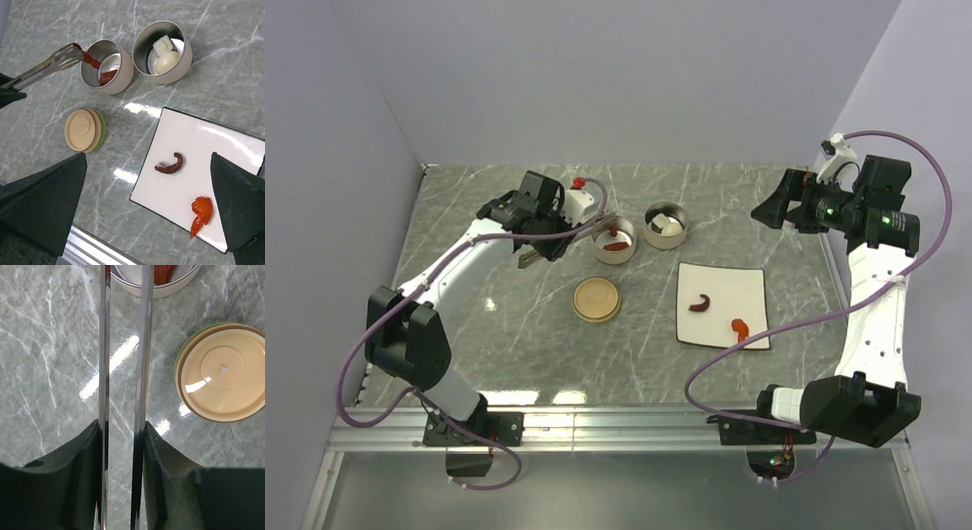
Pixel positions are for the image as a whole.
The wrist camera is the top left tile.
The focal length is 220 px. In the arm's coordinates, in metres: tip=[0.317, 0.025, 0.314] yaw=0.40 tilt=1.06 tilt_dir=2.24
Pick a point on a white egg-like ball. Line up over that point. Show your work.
White egg-like ball: at (166, 62)
Going straight down, the gripper lands at: (220, 159)
Offset right in the picture ≈ -0.094 m
Offset up in the picture ≈ 0.196 m
Picture right, in the arm's axes = (cos(yaw), sin(yaw)) = (cos(0.40), sin(0.40)) = (0.921, 0.389)
Picture up, in the arm's axes = (-sin(yaw), cos(yaw)) = (-0.389, 0.921)
Move = offset right · picture right + offset up · picture up = -0.094 · (0.921, 0.389) + 0.196 · (-0.389, 0.921) = (-0.163, 0.144) m
New position = tip + move = (0.317, 0.025) + (-0.163, 0.144) = (0.154, 0.169) m
Distance to move = √((-0.163)² + 0.144²) = 0.217 m
Lined up before the move (within 0.02 m)? 0.217 ≥ 0.02, so no
